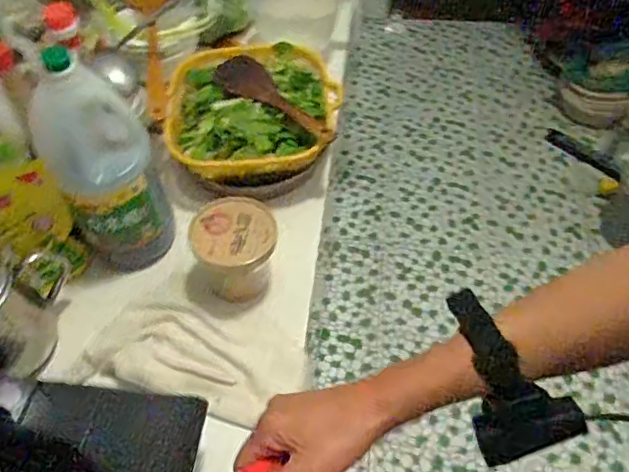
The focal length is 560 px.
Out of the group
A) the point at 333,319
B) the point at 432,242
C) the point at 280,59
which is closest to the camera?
the point at 280,59

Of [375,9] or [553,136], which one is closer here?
[553,136]

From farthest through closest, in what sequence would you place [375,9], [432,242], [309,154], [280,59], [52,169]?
[375,9], [432,242], [280,59], [309,154], [52,169]

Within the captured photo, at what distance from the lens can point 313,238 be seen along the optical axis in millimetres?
759

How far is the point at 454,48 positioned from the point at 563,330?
2481 millimetres

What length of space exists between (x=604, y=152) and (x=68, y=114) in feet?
6.976

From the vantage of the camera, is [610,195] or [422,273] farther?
[610,195]

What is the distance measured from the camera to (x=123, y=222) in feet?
2.160

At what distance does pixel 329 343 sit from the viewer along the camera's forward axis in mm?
1616

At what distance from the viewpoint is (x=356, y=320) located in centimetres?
166.8

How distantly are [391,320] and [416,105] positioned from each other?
1057 mm

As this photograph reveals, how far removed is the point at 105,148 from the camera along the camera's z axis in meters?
0.617

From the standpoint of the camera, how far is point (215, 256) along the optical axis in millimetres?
635

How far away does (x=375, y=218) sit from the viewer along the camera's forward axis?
76.09 inches

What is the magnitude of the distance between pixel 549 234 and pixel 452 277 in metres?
0.386

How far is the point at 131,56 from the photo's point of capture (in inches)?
35.38

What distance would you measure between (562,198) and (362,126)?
0.777 m

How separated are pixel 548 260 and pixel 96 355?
153.7 cm

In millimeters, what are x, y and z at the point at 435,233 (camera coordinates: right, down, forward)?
(404, -8, 1902)

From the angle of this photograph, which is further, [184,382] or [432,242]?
[432,242]

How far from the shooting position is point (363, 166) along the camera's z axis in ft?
6.836

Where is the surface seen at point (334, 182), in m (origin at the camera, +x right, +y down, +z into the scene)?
(0.070, -0.191, 2.011)

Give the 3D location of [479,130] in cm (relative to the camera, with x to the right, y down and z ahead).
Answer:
(64.9, -41.6, 225.3)
